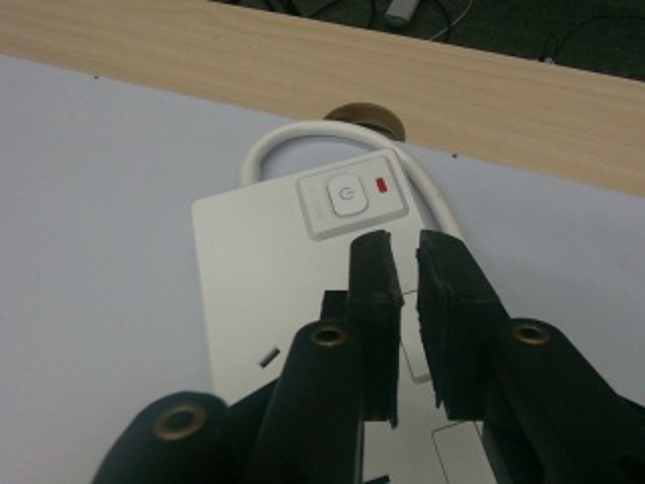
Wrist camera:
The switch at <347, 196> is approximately 0.013 metres in width.
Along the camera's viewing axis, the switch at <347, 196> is 0.167 metres out.
